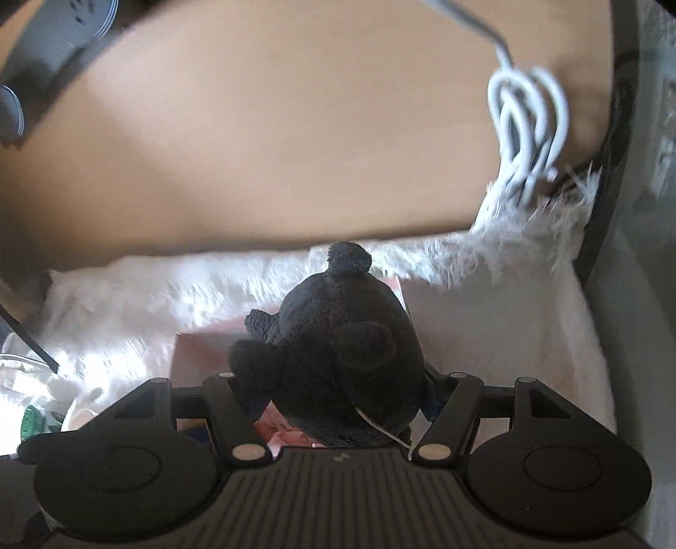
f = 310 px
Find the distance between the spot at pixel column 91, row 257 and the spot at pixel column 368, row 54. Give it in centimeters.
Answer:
Somewhere around 34.4 centimeters.
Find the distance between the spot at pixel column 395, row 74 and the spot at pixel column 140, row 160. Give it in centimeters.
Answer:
Somewhere around 19.4 centimeters.
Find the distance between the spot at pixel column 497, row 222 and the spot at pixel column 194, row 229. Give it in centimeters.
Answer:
Somewhere around 23.9 centimeters.
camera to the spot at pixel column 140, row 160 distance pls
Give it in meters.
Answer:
The depth is 0.188 meters.
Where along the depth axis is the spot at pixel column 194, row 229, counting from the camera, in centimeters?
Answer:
It's about 24.9 centimeters away.
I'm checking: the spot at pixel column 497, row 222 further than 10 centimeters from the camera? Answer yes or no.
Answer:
yes
